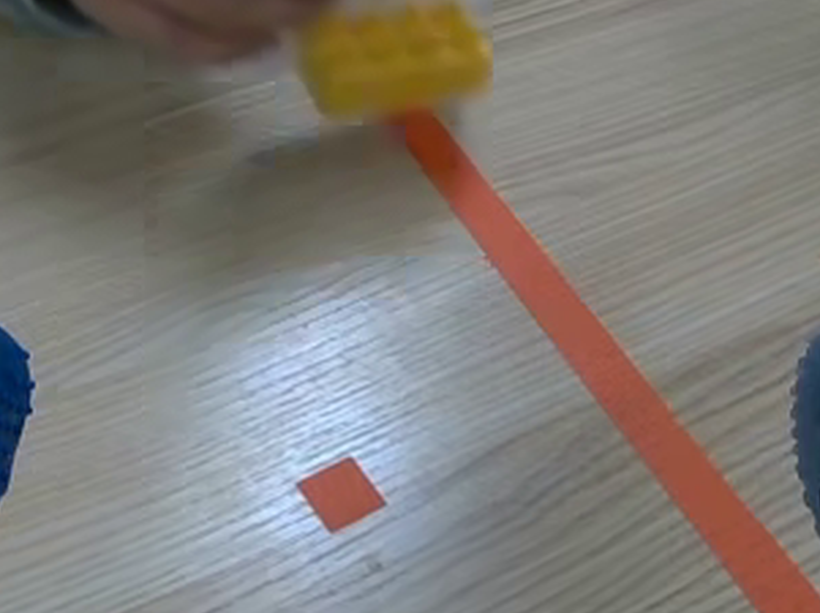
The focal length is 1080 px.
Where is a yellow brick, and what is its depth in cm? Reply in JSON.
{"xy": [412, 55], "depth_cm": 37.9}
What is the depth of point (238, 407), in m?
0.343
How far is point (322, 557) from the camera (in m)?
0.316
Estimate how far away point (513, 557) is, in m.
0.319
